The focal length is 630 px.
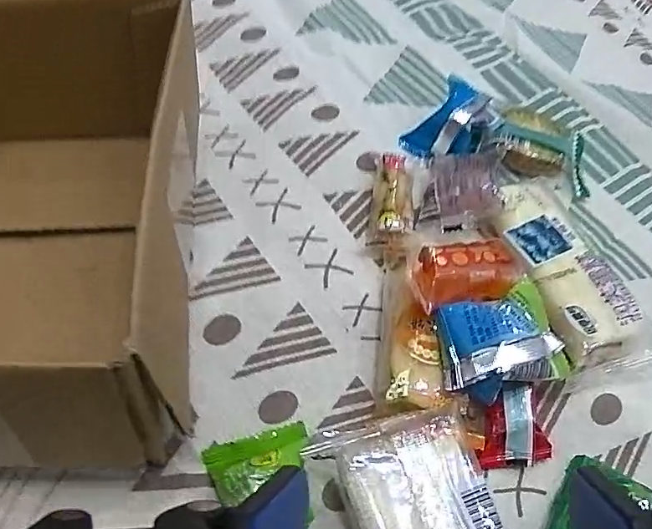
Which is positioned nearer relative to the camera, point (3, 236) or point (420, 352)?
point (420, 352)

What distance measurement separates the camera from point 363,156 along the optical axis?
0.347 metres

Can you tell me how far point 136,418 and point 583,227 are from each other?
272 mm

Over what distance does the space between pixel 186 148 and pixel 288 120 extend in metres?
0.096

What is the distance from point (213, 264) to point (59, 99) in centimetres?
12.9

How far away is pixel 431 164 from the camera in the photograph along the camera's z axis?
33.6 cm

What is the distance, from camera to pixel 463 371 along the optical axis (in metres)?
0.241

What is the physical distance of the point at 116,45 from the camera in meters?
0.289

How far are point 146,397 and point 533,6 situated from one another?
47.4 centimetres

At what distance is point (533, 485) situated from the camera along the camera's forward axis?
0.241 metres

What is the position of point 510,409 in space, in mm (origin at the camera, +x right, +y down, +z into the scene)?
(77, 61, 247)

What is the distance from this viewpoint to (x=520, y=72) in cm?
43.0

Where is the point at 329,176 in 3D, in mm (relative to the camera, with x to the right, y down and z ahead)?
(1, -47, 335)

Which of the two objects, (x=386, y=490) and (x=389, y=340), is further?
(x=389, y=340)

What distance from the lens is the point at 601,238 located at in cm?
34.0

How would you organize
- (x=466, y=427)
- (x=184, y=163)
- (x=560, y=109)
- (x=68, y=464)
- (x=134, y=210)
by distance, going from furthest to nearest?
1. (x=560, y=109)
2. (x=134, y=210)
3. (x=184, y=163)
4. (x=466, y=427)
5. (x=68, y=464)

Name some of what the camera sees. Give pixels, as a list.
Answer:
- green pack (559, 524)
- lime pack (255, 462)

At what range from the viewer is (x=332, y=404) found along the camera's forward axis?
0.854ft
